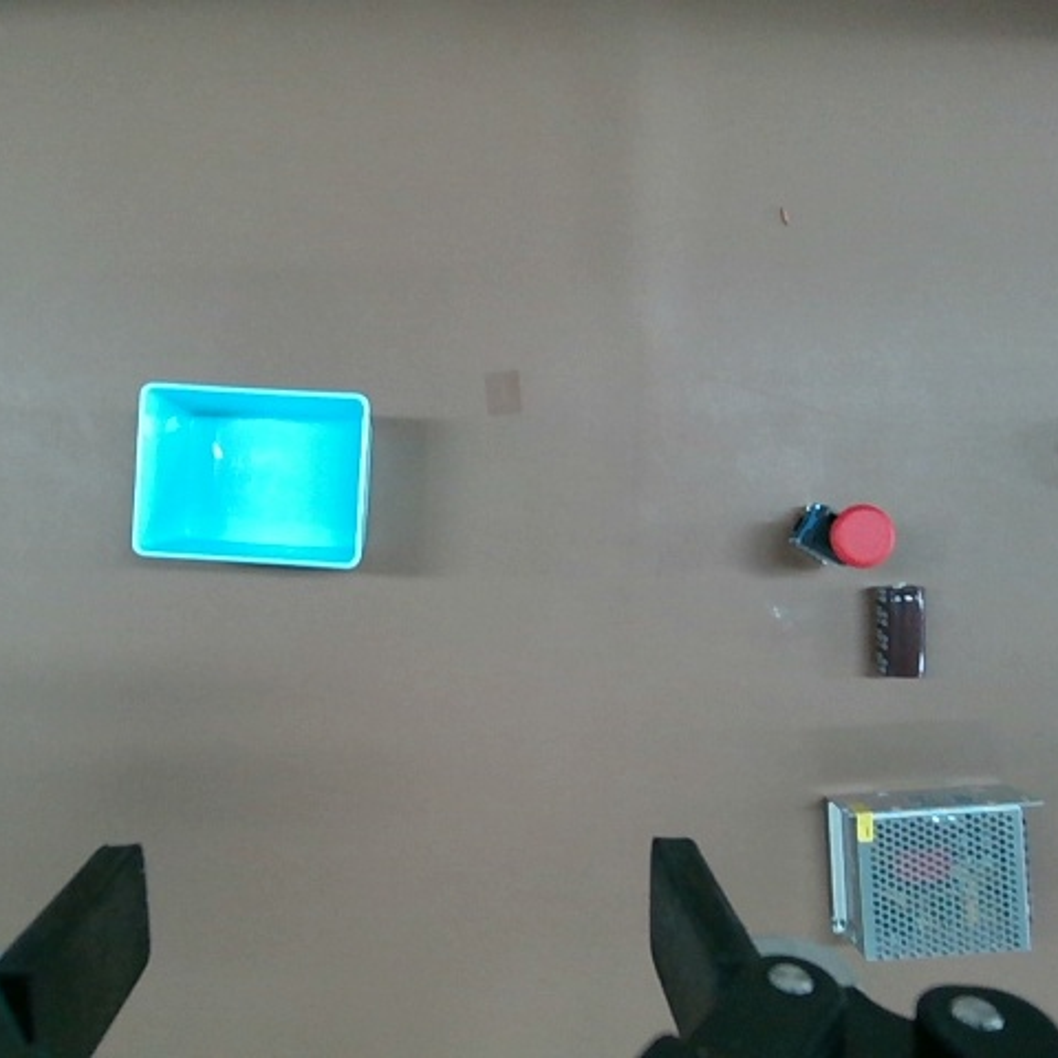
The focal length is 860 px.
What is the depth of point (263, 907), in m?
0.596
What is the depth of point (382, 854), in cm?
59.4
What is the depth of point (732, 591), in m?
0.587
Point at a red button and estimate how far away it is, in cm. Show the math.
Position in the image: (862, 530)
Edges: (829, 536), (893, 536)
Apparent size = 893 − 829 = 64 px
Real size ≈ 3.9 cm
Depth = focal length × real size ÷ apparent size = 860 × 3.9 ÷ 64 = 52.4 cm
